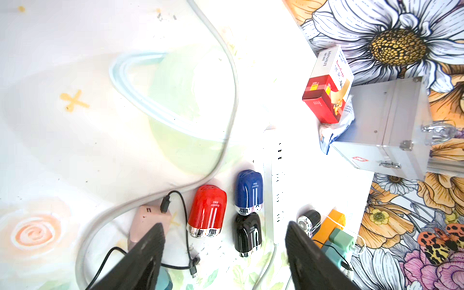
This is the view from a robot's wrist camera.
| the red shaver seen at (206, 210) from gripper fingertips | 15.2 centimeters |
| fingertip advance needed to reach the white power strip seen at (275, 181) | 19.0 centimeters |
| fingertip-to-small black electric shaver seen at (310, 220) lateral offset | right: 20.7 centimeters |
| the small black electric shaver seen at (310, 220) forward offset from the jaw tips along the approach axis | 21.3 centimeters |
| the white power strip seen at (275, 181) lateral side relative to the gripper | right |
